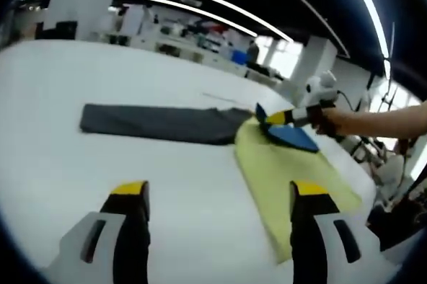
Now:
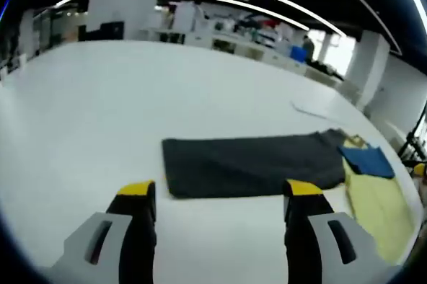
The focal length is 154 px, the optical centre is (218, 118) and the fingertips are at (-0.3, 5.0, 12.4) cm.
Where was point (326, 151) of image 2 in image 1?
[220, 121]
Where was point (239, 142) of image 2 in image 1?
[139, 108]
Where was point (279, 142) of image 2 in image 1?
[173, 111]
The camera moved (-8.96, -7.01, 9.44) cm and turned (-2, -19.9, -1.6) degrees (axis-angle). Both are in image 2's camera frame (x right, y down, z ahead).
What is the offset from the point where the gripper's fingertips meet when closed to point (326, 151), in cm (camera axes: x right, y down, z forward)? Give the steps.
In image 1: (220, 121)
Lens distortion: too large to triangulate
Depth by eye: about 25.5 cm
Right of the camera: about 22.4 cm
Down from the camera: about 6.7 cm
Offset = (right, down, depth) - fingertips = (22.4, 6.7, 25.5) - (-0.3, 5.0, 12.4) = (22.7, 1.7, 13.1) cm
Is that point where the fingertips would close? no
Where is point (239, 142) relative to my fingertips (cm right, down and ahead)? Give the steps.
In image 1: (139, 108)
Lens distortion: too large to triangulate
Depth by eye: about 23.1 cm
Right of the camera = (x - centre x) * depth / focal length = (239 - 218) * 23.1 / 154 = 3.2 cm
Down from the camera = (y - centre y) * depth / focal length = (142 - 118) * 23.1 / 154 = 3.6 cm
Offset = (right, down, depth) - fingertips = (3.2, 3.6, 23.1) - (-0.3, 5.0, 12.4) = (3.5, -1.4, 10.7) cm
Is that point where the fingertips would close? no
